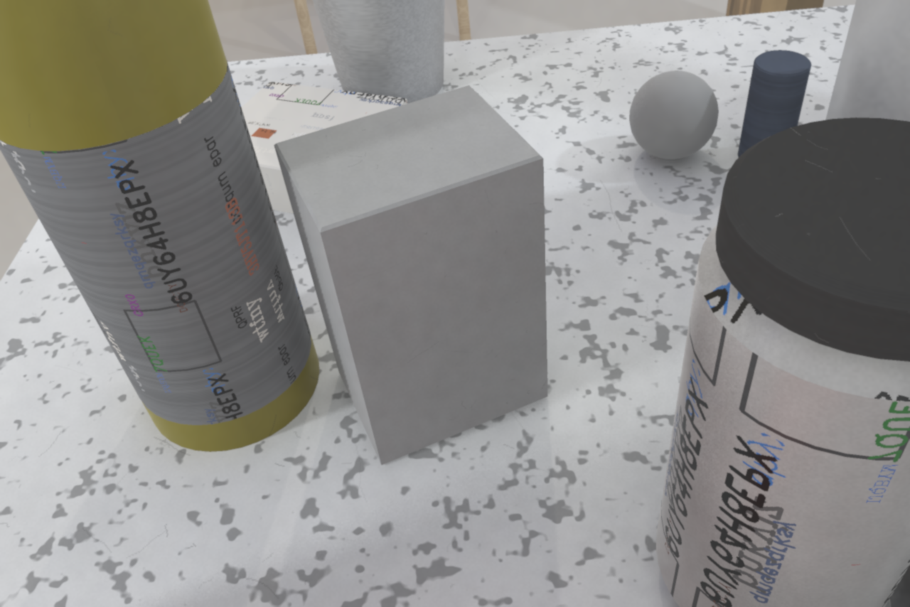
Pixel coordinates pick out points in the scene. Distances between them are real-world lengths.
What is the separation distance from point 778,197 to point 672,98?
0.735 feet

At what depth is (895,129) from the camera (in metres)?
0.153

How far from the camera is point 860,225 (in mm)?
134

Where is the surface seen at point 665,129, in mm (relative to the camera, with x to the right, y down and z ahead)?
(93, -77, 353)

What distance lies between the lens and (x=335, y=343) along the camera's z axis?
0.266 metres

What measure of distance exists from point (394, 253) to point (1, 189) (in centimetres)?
175.2

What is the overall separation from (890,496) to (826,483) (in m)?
0.012

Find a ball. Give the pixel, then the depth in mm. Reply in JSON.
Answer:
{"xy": [673, 114], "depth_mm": 350}

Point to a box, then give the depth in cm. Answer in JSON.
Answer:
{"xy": [426, 264], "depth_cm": 21.8}

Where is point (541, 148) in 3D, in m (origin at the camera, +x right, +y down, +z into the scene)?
(0.043, -0.077, 0.395)

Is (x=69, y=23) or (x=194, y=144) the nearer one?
(x=69, y=23)

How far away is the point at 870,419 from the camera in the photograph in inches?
5.34

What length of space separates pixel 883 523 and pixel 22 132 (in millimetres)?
209

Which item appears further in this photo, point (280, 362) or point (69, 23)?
point (280, 362)

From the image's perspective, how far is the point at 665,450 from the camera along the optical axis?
259 millimetres

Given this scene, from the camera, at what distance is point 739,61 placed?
44.0 centimetres

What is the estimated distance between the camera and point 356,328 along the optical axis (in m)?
0.222

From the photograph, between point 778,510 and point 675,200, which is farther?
point 675,200

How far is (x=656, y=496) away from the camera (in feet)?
0.811
